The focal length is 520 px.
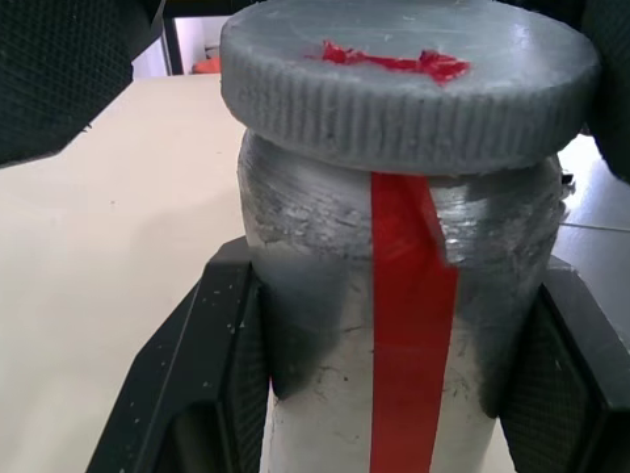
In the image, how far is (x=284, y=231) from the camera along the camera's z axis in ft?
0.21

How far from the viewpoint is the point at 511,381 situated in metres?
0.08

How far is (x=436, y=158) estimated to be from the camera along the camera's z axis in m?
0.05

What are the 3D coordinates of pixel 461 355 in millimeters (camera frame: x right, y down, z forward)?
(19, 15, 67)

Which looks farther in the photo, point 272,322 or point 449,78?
point 272,322

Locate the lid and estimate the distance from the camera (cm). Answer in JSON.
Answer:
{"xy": [410, 75], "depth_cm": 5.3}

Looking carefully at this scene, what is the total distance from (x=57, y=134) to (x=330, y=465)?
6.2 cm

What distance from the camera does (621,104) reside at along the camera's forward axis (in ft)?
0.20

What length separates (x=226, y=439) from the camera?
6.2 centimetres

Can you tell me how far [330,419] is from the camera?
0.248 ft

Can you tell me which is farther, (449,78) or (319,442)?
(319,442)

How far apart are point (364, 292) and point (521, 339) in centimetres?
2.8

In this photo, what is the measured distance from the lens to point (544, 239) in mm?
64

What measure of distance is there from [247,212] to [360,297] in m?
0.02

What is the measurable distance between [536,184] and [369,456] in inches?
1.80

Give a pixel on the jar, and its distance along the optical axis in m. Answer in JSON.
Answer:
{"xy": [379, 330], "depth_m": 0.064}

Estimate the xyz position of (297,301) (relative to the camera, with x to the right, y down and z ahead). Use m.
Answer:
(-0.002, 0.008, 0.068)

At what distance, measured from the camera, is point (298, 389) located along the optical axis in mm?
77
